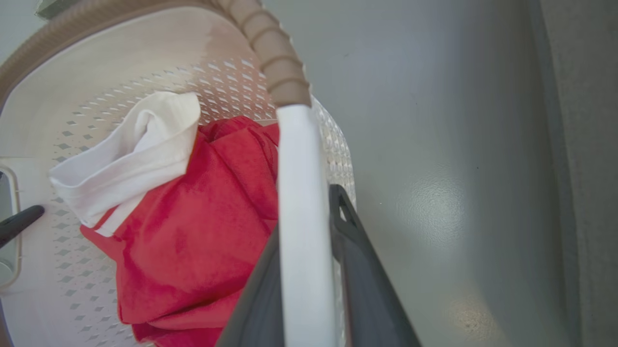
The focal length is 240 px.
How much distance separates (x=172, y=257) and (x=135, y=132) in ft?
0.296

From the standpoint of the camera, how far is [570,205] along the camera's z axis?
166mm

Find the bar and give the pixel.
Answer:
(301, 217)

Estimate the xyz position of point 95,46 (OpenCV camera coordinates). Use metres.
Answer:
(-0.114, -0.069, 0.121)

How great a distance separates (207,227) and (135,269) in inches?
2.82

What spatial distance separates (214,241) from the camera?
0.485 ft

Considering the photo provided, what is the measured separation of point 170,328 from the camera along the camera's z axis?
0.552 feet

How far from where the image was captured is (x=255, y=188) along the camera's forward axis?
156 millimetres

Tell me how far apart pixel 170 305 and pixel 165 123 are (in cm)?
12.5

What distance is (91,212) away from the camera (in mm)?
161

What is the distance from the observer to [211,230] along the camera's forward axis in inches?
5.85

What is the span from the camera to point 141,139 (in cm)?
15.7

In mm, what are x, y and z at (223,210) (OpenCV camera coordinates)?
(-53, 24, 149)

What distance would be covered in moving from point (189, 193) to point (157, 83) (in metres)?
0.080

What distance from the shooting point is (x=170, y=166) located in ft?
0.508
